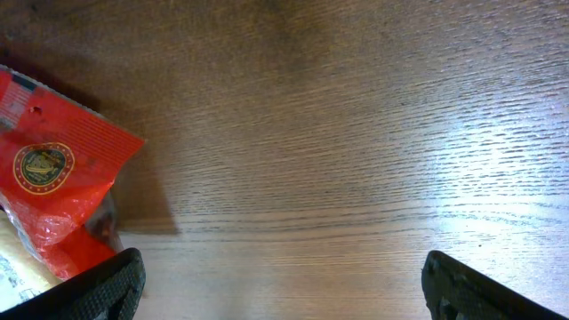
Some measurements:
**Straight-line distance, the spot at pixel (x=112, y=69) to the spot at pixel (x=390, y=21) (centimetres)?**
14.1 cm

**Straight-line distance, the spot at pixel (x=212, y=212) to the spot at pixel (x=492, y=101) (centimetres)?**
17.4 cm

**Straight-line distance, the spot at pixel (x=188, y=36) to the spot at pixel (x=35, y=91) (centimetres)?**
8.3 cm

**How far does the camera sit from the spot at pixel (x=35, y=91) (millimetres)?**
143 mm

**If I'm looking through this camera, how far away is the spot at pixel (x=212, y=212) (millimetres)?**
203 mm

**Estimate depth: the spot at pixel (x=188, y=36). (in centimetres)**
13.7 cm

